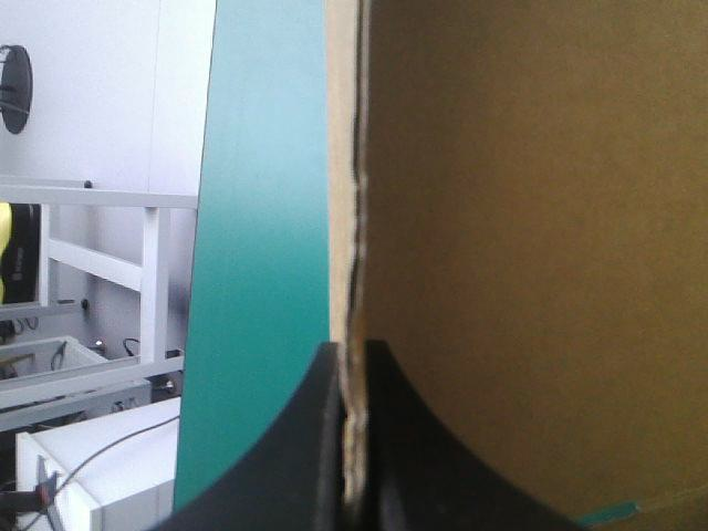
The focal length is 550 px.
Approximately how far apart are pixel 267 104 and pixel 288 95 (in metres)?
0.026

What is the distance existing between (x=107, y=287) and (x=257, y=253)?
201.6 cm

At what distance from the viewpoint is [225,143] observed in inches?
18.90

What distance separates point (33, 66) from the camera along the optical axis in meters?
2.571

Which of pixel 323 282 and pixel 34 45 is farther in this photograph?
pixel 34 45

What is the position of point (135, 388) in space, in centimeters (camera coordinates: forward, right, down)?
(178.8, -69.5, 49.0)

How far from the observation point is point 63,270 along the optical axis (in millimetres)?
2517

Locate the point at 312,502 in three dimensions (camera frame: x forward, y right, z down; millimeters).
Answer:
(63, -4, 30)

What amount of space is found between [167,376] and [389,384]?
6.242ft

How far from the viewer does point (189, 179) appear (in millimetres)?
1763

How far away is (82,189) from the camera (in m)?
1.586

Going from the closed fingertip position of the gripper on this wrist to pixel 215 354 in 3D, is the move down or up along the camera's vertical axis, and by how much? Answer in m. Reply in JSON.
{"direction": "down", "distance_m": 0.072}

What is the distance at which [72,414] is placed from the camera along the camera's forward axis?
5.764 feet

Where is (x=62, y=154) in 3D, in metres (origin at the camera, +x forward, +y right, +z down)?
(2.395, -1.246, -0.363)

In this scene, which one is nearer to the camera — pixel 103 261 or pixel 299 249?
pixel 299 249

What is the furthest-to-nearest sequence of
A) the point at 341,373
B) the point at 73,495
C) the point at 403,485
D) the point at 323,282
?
the point at 73,495 → the point at 323,282 → the point at 341,373 → the point at 403,485

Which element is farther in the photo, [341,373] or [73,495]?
[73,495]

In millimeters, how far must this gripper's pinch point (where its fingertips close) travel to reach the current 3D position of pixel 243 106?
378

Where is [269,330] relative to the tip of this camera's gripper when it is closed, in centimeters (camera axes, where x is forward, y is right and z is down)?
(31.6, -6.6, 4.2)

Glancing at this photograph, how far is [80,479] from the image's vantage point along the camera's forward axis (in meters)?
1.060

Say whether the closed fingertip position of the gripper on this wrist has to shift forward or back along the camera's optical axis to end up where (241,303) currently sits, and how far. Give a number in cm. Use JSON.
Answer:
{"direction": "forward", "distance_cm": 34.2}

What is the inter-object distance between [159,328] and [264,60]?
1.455 meters

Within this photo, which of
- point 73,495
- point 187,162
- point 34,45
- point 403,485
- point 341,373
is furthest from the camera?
point 34,45

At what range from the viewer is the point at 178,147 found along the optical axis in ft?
5.915

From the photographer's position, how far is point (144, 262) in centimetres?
171.7

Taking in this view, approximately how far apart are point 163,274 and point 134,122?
0.630m

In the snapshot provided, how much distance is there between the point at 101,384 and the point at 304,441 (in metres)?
1.779
